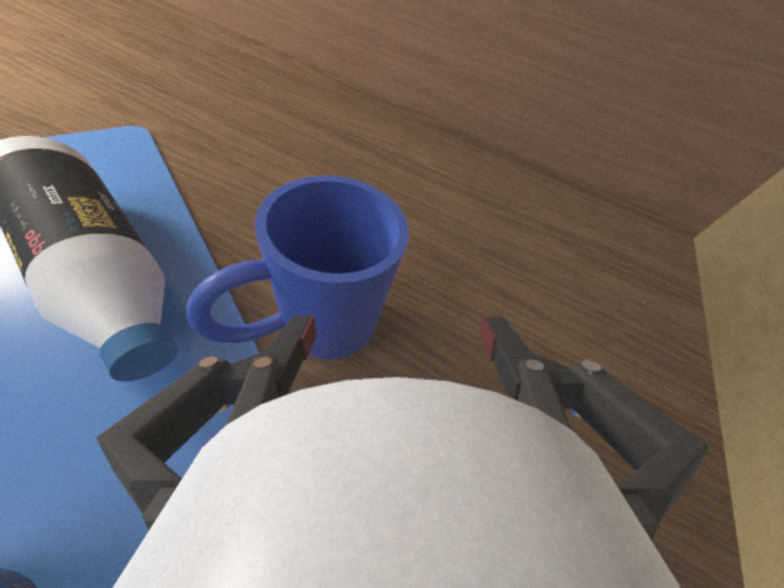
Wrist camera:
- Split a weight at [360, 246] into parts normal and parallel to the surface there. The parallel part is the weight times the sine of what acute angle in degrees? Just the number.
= 87
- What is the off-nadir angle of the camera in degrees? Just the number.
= 37
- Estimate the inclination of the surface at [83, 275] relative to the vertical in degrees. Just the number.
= 65
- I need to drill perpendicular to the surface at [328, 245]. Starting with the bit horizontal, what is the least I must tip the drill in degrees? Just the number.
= 3
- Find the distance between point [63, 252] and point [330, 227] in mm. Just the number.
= 135
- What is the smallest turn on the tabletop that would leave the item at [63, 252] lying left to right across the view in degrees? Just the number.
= 48
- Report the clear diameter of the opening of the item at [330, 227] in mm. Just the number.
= 65
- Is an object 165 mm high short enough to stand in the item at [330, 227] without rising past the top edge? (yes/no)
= no
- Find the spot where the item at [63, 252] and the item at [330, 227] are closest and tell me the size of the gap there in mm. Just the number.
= 16
